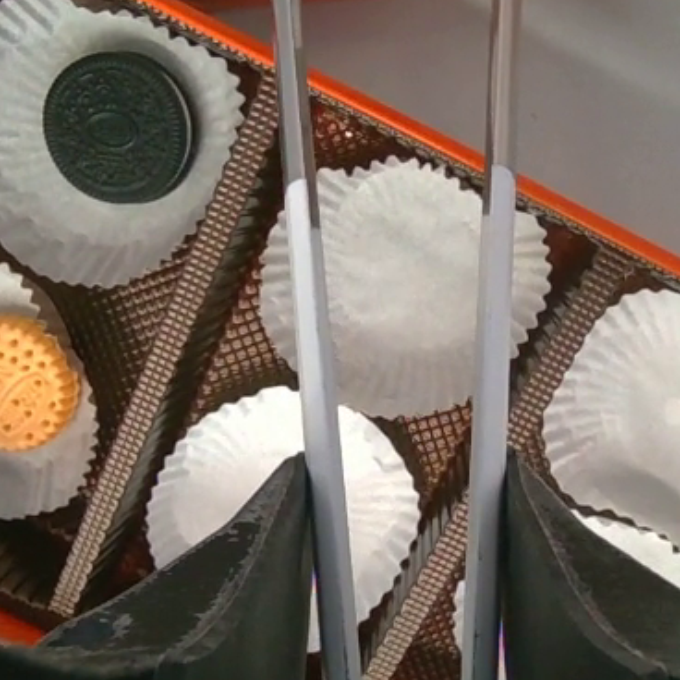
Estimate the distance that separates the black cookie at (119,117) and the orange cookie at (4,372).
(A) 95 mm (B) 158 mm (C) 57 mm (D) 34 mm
A
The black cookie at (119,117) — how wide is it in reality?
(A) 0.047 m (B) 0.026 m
A
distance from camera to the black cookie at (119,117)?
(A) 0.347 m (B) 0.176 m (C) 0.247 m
C
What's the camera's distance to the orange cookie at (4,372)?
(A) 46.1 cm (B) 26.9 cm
B
